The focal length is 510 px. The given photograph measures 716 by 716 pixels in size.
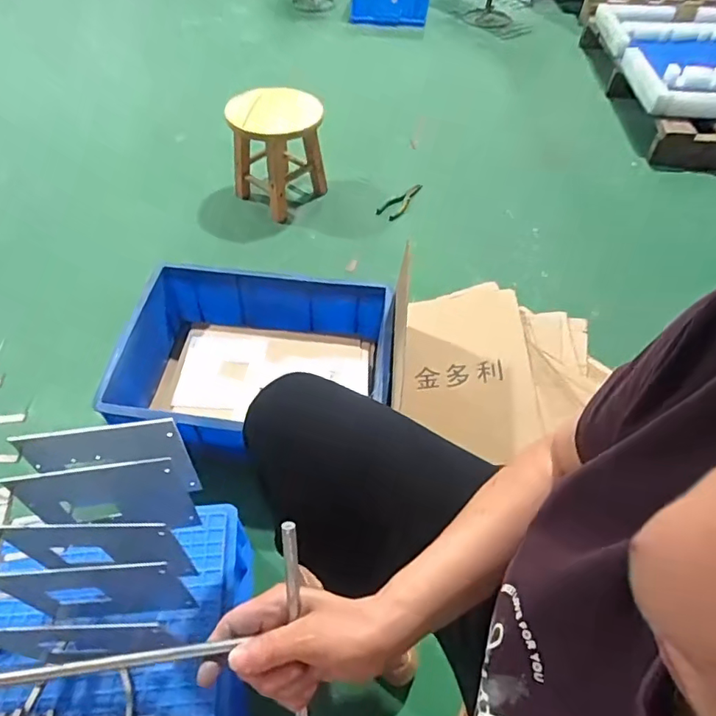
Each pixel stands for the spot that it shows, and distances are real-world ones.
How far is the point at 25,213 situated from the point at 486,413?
1.592 m

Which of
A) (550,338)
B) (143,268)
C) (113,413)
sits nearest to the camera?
(113,413)

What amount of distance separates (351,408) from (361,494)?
9.3 centimetres

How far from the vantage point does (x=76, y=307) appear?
5.783 ft

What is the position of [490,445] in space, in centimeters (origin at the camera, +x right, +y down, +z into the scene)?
(26.1, 17.3, 102.5)

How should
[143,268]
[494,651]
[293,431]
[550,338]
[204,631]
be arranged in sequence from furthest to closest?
[143,268], [550,338], [204,631], [293,431], [494,651]

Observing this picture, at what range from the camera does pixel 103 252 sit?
1780 mm

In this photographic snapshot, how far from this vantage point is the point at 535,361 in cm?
104.1

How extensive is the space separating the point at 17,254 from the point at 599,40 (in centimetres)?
250.3

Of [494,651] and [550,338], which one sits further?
[550,338]

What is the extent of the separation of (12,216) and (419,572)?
1808 mm

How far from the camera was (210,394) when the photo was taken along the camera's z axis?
0.988 metres

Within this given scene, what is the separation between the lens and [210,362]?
1032 mm

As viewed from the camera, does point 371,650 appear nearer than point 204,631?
Yes

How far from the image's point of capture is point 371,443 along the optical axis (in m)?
0.549

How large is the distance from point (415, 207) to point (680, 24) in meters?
1.519

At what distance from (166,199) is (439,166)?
983 millimetres

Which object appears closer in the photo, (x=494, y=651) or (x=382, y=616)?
(x=494, y=651)

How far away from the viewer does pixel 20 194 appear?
1.620 meters

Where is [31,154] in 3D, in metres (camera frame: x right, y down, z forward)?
(-1.034, -0.643, 1.587)

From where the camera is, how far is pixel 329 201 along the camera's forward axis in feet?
5.139

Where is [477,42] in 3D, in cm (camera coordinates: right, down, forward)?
(57.4, -151.7, 251.2)

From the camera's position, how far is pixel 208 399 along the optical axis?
98.1 centimetres
